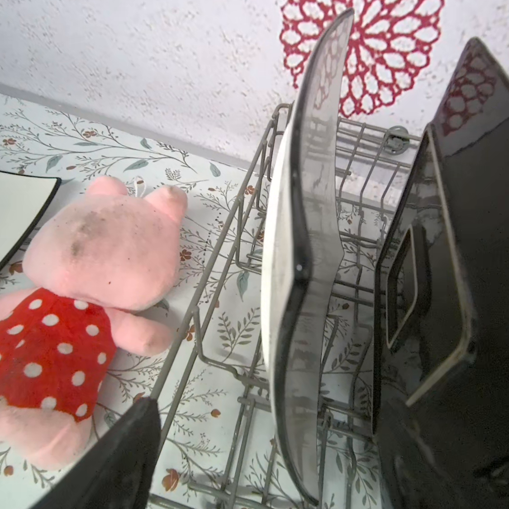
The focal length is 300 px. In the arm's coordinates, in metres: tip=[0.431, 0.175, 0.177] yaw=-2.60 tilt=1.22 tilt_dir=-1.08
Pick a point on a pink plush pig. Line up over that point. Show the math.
Pink plush pig: pixel (18, 393)
Where the gripper would land: (240, 485)
Gap right in the image: about -0.127 m
Gap up in the image: about 0.031 m
Image right, in the arm's axes = (cos(yaw), sin(yaw)) = (cos(-2.60), sin(-2.60)) = (-0.857, -0.516)
Image up, in the arm's axes = (-sin(yaw), cos(yaw)) = (0.516, -0.857)
Move = gap right * image right + gap up * image up = -0.127 * (-0.857, -0.516) + 0.031 * (0.516, -0.857) = (0.125, 0.039) m
Target = tip + move = (0.431, 0.175) + (0.125, 0.039) = (0.556, 0.214) m
Length of the move = sqrt(0.125^2 + 0.039^2) = 0.131 m
Lined up before moving (within 0.02 m)? 0.131 >= 0.02, so no
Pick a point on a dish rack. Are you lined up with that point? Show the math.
Dish rack: pixel (371, 148)
Where the gripper would land: (240, 485)
Gap right in the image: about 0.148 m
Gap up in the image: about 0.321 m
Image right, in the arm's axes = (cos(yaw), sin(yaw)) = (cos(-2.60), sin(-2.60)) = (-0.857, -0.516)
Image up, in the arm's axes = (-sin(yaw), cos(yaw)) = (0.516, -0.857)
Move = gap right * image right + gap up * image up = 0.148 * (-0.857, -0.516) + 0.321 * (0.516, -0.857) = (0.039, -0.351) m
Target = tip + move = (0.431, 0.175) + (0.039, -0.351) = (0.470, -0.176) m
Length of the move = sqrt(0.039^2 + (-0.351)^2) = 0.353 m
Lined up (within 0.02 m)? 0.353 >= 0.02, so no
